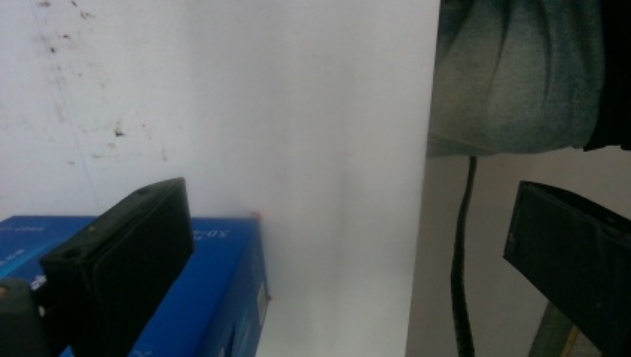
The blue cardboard box at pixel <216, 290> to the spot at <515, 87>, how far, in m? 0.347 m.
Can you tell how far the blue cardboard box at pixel <216, 290> is from the camera, in m? 0.206 m.
How far apart are the spot at <61, 225> and the spot at <200, 243> in real space, point to point, in m? 0.140 m.
So how far away from us is the spot at <250, 250> in this picture, in m? 0.263 m.
Compute the depth of the spot at <180, 142> in camera coordinates. Use m. 0.270 m.
Is the spot at <323, 231> nearer the camera than the spot at <433, 17> is? Answer yes or no. No.
